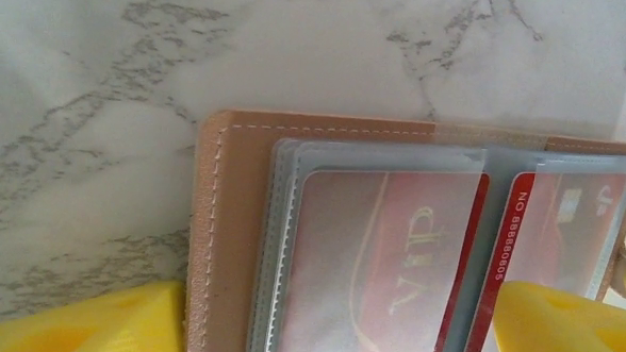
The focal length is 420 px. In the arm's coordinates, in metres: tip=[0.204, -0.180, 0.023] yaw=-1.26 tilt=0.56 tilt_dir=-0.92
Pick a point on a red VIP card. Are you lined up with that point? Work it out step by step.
Red VIP card: pixel (377, 264)
Spot straight below the gripper: (343, 302)
Error right in the image ≈ 0.009 m
Error up in the image ≈ 0.008 m
Image right, in the arm's axes = (cos(yaw), sin(yaw)) = (cos(-1.26), sin(-1.26)) = (0.306, -0.952)
Image up, in the arm's axes = (-sin(yaw), cos(yaw)) = (0.952, 0.306)
Move = error right × image right + error up × image up = 0.009 × (0.306, -0.952) + 0.008 × (0.952, 0.306) = (0.010, -0.006) m
Goal = tip + move = (0.204, -0.180) + (0.010, -0.006) = (0.214, -0.186) m
Length of the move = √(0.010² + (-0.006)²) = 0.012 m
Lined up (within 0.02 m)? 0.012 < 0.02, so yes
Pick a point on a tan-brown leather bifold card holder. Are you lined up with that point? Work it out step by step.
Tan-brown leather bifold card holder: pixel (237, 139)
Spot straight below the gripper: (343, 302)
Error right in the image ≈ -0.019 m
Error up in the image ≈ 0.040 m
Image right, in the arm's axes = (cos(yaw), sin(yaw)) = (cos(-1.26), sin(-1.26)) = (0.306, -0.952)
Image up, in the arm's axes = (-sin(yaw), cos(yaw)) = (0.952, 0.306)
Move = error right × image right + error up × image up = -0.019 × (0.306, -0.952) + 0.040 × (0.952, 0.306) = (0.032, 0.030) m
Goal = tip + move = (0.204, -0.180) + (0.032, 0.030) = (0.236, -0.150) m
Length of the move = √(0.032² + 0.030²) = 0.044 m
Lined up (within 0.02 m)? 0.044 ≥ 0.02, so no
